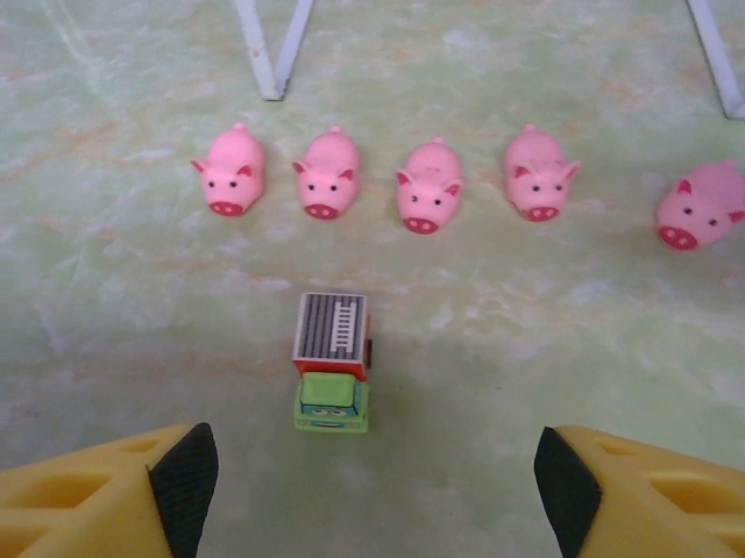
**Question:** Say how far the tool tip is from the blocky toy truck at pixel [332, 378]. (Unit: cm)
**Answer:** approx. 7.8 cm

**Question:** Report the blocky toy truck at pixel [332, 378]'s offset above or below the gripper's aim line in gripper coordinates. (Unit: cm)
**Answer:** 4.4 cm down

